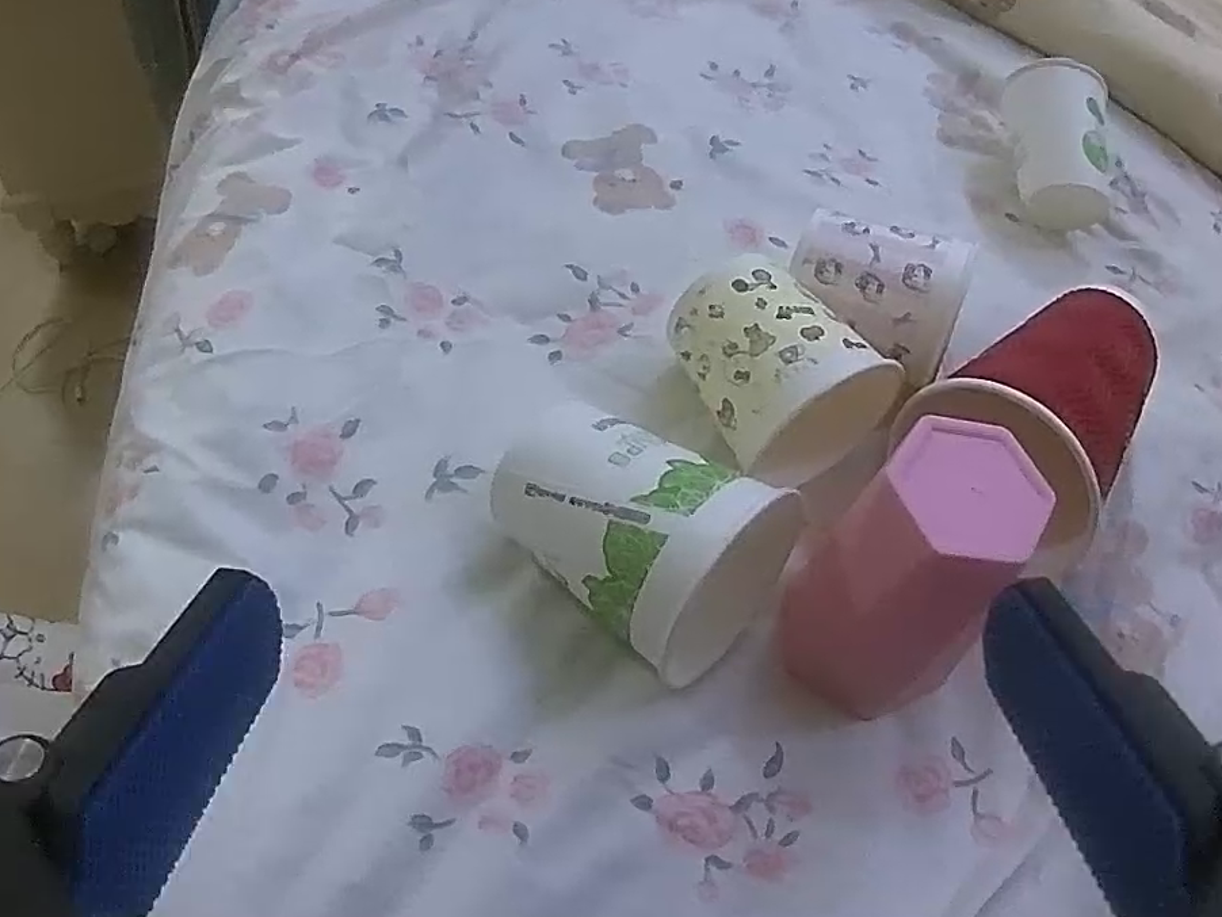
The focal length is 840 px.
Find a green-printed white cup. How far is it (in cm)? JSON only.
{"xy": [644, 558], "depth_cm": 22.6}
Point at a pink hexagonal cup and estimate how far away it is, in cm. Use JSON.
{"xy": [909, 568], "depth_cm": 20.7}
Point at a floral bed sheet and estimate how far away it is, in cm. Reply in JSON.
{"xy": [492, 175], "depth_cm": 40.6}
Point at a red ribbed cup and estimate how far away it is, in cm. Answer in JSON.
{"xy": [1072, 381], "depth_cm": 26.6}
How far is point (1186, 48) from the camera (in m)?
0.473
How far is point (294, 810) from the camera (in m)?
0.198
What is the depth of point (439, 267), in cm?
36.3
